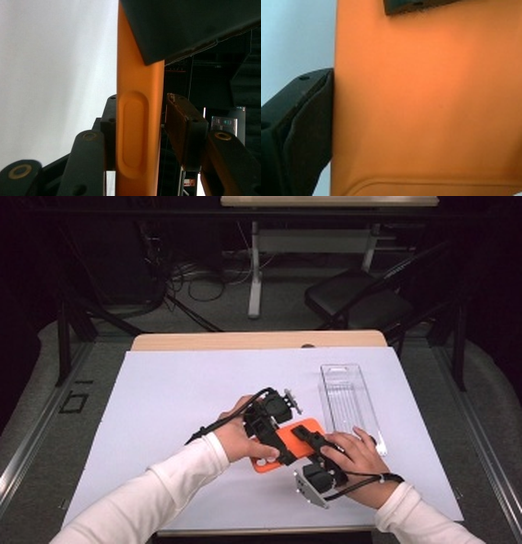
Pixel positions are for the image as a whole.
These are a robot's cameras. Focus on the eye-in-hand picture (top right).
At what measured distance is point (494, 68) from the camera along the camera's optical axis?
0.086 m

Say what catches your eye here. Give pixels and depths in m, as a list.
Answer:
- case [456,102]: 0.090 m

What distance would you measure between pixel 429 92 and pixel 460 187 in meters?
0.031

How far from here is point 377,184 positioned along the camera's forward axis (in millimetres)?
95

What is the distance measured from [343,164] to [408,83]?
0.105 ft

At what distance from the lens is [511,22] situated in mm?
84

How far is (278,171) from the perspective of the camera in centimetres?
6.9

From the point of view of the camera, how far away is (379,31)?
9.3 cm

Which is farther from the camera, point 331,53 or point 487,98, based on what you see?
point 331,53

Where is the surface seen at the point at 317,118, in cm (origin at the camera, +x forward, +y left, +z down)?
(8.6, 2.0, 0.6)

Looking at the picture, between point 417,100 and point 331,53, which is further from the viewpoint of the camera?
point 331,53

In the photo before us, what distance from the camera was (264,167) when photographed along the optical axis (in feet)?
0.226

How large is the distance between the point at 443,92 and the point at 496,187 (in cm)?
3.4

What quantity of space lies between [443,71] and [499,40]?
0.019 metres

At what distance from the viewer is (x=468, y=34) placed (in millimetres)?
88

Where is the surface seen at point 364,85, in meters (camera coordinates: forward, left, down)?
(0.095, 0.008, -0.004)

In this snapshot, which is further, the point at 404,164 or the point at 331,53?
the point at 331,53

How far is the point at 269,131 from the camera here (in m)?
0.066
